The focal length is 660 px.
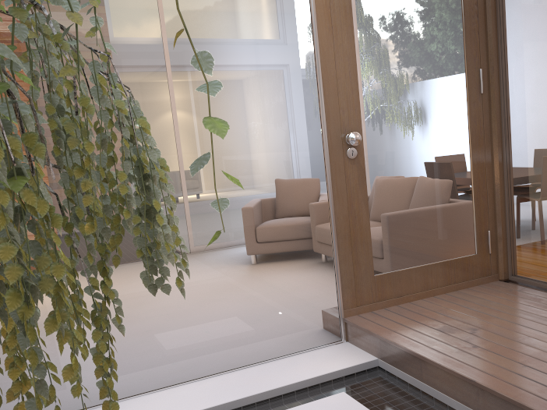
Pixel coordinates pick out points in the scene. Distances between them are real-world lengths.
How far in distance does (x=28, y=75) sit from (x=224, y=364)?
2437 millimetres

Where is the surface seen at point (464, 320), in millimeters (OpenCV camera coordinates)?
(963, 595, 3247)

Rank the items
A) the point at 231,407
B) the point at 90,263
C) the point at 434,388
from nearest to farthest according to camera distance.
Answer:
the point at 90,263
the point at 434,388
the point at 231,407

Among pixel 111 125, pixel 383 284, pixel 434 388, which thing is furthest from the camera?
pixel 383 284

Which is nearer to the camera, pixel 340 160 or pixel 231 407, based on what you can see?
pixel 231 407

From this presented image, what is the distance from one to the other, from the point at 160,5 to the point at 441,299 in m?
2.09

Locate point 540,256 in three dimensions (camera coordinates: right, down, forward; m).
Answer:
(1.55, 0.30, 3.65)

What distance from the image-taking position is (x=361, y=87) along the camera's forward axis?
3.62m

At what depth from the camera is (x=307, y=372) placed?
3277mm

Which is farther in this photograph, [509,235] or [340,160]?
[509,235]

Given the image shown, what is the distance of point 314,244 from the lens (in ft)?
11.8

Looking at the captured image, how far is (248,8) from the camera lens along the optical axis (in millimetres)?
3408

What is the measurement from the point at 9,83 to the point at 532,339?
2.50 m

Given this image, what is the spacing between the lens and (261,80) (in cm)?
345

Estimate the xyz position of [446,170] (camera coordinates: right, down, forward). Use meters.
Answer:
(0.99, -0.21, 3.81)

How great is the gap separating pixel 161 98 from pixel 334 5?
3.23 ft

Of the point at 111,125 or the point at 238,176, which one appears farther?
the point at 238,176

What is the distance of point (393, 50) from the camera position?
3661mm

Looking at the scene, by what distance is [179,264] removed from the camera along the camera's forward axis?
4.74 ft

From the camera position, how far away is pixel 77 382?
0.90 meters

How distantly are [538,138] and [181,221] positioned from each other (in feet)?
6.40

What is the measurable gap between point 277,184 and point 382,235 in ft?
2.20

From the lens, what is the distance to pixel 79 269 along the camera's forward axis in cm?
326
